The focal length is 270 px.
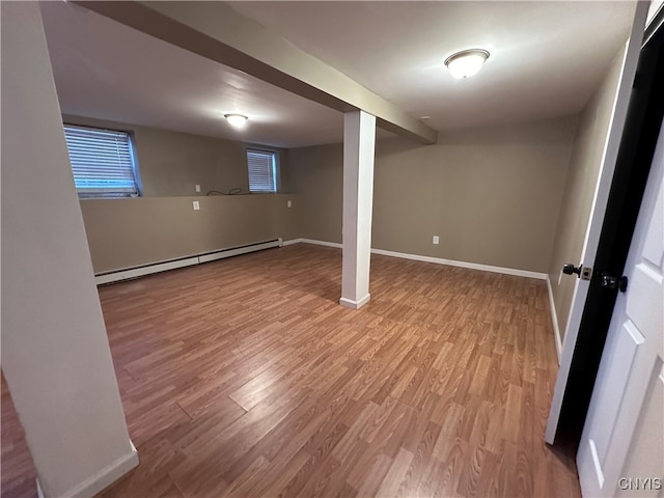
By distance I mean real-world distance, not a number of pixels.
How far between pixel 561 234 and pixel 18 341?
13.3ft

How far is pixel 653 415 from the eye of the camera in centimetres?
72

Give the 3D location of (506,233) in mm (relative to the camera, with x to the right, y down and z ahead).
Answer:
(2471, -213, 3814)

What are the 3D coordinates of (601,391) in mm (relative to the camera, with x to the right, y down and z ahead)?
(1067, 565, 1069)

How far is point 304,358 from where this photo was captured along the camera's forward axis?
1.99 metres

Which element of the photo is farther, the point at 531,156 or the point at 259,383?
the point at 531,156

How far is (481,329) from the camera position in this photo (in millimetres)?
2416

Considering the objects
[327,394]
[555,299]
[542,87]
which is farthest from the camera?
[555,299]

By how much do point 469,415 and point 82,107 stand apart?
14.5ft

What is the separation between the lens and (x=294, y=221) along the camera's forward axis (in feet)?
19.2

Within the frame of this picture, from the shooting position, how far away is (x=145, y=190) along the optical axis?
4.05m

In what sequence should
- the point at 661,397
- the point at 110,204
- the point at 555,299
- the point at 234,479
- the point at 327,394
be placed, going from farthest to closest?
the point at 110,204 → the point at 555,299 → the point at 327,394 → the point at 234,479 → the point at 661,397

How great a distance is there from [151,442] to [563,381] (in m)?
1.97

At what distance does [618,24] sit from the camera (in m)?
1.36

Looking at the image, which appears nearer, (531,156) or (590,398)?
(590,398)

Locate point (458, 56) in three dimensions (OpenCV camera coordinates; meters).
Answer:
(0.78, -1.18, 1.66)

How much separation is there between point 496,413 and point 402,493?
75 cm

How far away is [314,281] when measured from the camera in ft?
11.8

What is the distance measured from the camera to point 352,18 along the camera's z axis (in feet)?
4.36

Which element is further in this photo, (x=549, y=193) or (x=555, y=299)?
(x=549, y=193)

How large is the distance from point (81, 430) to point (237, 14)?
1917 mm

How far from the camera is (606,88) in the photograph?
185cm

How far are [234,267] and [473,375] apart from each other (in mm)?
3477
